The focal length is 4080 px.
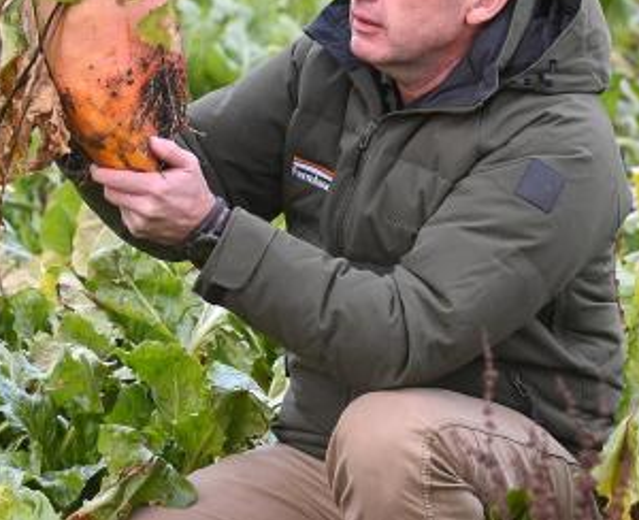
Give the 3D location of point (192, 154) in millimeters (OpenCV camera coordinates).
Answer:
(-226, -188, 7277)

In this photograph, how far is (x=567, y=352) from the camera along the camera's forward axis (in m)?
7.50

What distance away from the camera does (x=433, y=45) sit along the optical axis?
7.44 meters

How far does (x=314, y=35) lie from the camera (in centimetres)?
771

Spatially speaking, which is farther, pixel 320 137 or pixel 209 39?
pixel 209 39

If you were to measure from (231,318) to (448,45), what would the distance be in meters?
1.58

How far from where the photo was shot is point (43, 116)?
24.0 feet

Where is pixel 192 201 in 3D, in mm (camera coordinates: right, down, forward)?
(-220, -102, 7097)

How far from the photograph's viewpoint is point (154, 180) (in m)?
7.10

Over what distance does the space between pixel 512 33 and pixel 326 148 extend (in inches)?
19.6

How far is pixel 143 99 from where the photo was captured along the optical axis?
288 inches

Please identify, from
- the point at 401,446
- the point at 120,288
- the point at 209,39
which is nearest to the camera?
the point at 401,446

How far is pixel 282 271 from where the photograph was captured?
7.03 meters

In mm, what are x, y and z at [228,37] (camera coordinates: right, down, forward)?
(-268, -659, 12060)

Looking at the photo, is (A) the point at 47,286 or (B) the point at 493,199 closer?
(B) the point at 493,199

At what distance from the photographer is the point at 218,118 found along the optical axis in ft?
26.1

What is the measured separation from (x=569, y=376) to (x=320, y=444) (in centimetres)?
55

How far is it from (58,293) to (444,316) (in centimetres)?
236

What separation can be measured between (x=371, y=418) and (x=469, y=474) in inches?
7.7

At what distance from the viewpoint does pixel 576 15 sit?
24.8ft

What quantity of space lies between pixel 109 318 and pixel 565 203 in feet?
6.88

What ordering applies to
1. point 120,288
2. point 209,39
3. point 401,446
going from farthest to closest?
point 209,39
point 120,288
point 401,446
